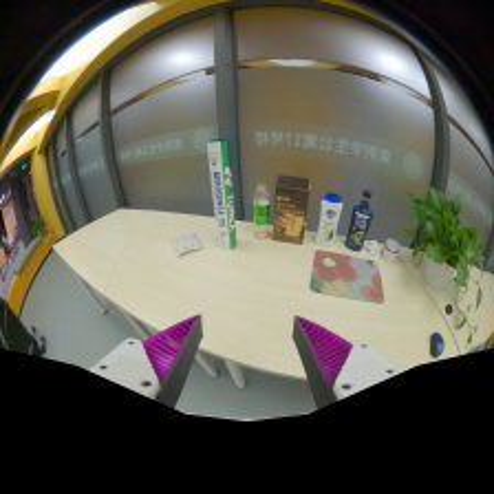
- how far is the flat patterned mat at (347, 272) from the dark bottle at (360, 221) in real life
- The segment joining the dark bottle at (360, 221) and the flat patterned mat has a length of 7.4 in.
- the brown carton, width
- A grasp on the brown carton requires a jaw opening of about 4.6 in.
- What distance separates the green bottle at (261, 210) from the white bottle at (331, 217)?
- The white bottle at (331, 217) lies at a distance from the green bottle at (261, 210) of about 10.0 in.
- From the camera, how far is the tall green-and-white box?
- The tall green-and-white box has a depth from the camera of 22.9 in.
